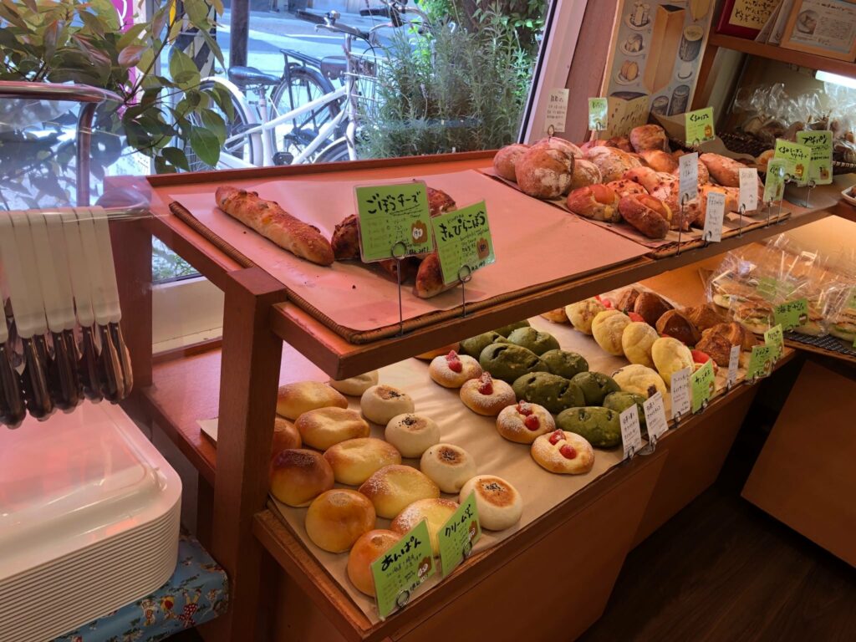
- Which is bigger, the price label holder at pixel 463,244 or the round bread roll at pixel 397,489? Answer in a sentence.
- The price label holder wins.
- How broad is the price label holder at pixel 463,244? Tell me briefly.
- 0.07 m, roughly.
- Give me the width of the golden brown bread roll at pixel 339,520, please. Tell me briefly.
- Roughly 0.09 m.
